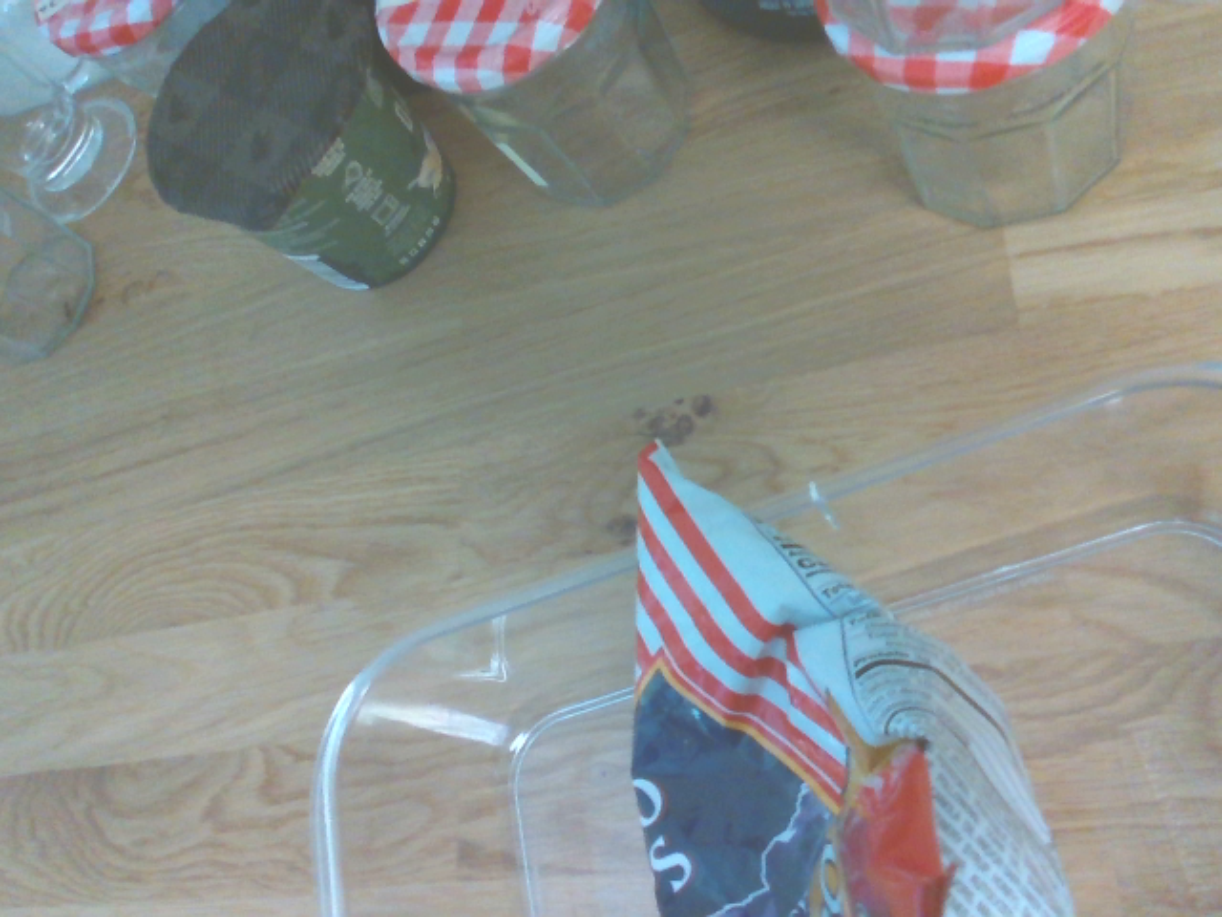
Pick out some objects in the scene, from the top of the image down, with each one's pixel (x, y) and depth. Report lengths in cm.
- glass jar: [140, 60], 45.0 cm
- clear drinking glass: [606, 115], 38.8 cm
- clear plastic container: [1028, 146], 32.2 cm
- clear drinking glass: [71, 155], 55.7 cm
- clear drinking glass: [46, 270], 51.4 cm
- clear plastic container: [1070, 553], 32.8 cm

